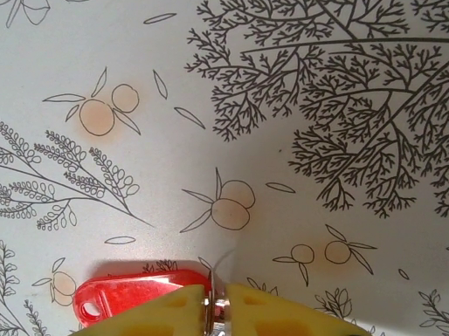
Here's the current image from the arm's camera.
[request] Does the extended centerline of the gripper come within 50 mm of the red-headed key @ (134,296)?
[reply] Yes.
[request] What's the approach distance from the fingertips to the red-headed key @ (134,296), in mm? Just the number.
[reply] 12
